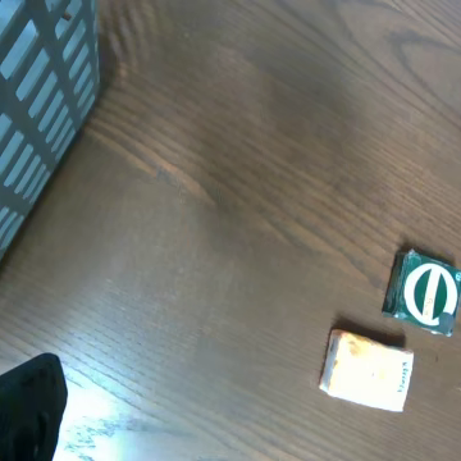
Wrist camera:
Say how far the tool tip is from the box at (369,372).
Looks like 0.284 m.
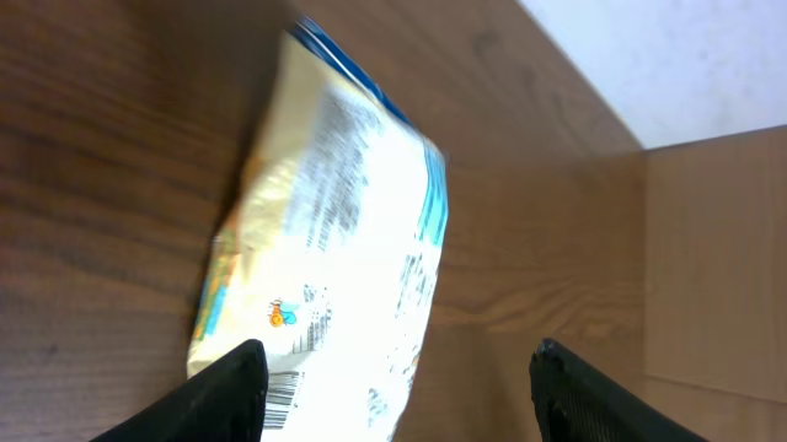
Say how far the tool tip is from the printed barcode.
Looks like 0.098 m.
